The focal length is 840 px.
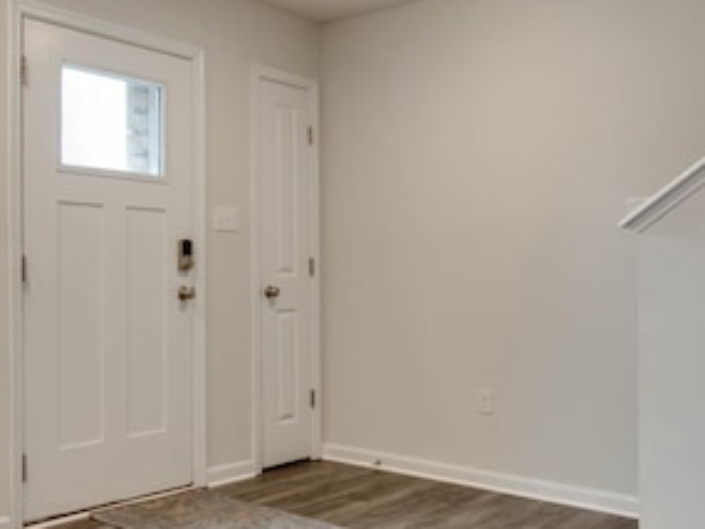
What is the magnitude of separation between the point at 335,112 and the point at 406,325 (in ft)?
4.12

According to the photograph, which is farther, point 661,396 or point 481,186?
point 481,186

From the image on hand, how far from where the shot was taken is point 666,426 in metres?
2.54

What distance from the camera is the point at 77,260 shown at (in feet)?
11.4

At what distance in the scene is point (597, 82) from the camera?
12.6 ft

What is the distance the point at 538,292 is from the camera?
3.96 m

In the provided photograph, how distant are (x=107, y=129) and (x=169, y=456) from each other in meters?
1.51

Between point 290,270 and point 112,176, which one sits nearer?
point 112,176

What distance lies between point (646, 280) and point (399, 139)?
2.07 m

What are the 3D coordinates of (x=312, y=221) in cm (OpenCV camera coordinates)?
(-23, -24, 468)

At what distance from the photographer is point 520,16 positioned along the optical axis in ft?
13.3

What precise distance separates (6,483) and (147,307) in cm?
97

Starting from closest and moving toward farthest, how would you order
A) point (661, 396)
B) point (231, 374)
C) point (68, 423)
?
point (661, 396)
point (68, 423)
point (231, 374)

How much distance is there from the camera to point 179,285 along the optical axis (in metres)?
3.89

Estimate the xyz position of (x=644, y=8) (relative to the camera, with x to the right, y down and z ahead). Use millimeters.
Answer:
(1236, -1094, 3725)

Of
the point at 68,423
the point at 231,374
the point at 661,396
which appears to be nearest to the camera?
the point at 661,396

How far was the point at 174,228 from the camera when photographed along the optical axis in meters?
3.87

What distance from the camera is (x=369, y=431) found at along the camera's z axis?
4.55m

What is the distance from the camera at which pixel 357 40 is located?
15.1 feet

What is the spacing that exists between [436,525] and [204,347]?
1349 mm

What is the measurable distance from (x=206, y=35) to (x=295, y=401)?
196cm

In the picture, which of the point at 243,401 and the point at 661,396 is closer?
the point at 661,396

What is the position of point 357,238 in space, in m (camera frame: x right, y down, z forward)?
(0.02, -0.14, 4.61)
